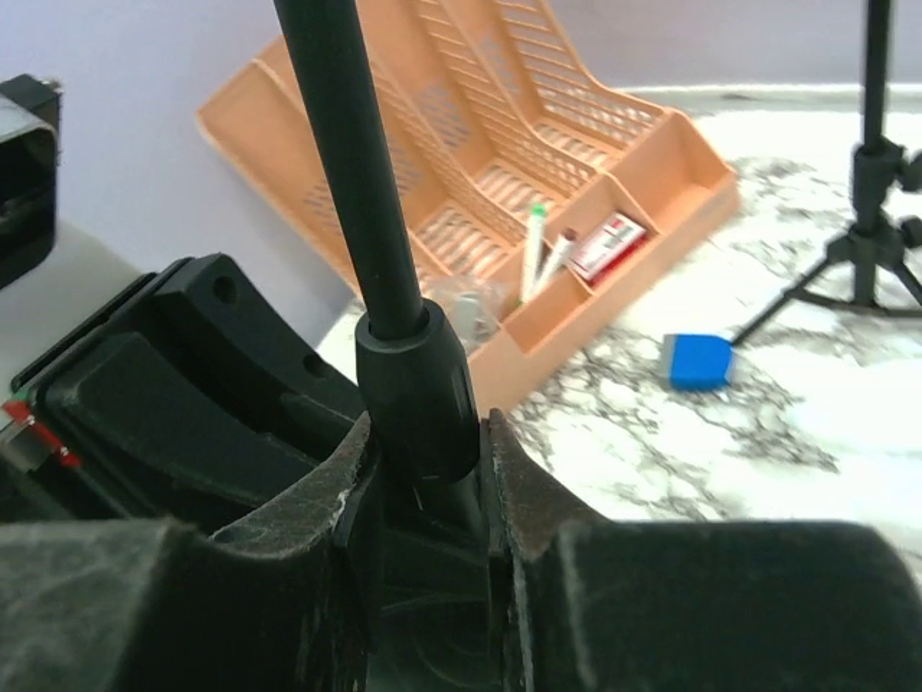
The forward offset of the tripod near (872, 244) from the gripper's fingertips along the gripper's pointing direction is 186 mm.
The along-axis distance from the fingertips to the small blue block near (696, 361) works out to 192 mm.
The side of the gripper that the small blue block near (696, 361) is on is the right.
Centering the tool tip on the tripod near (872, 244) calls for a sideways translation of 255 mm right.
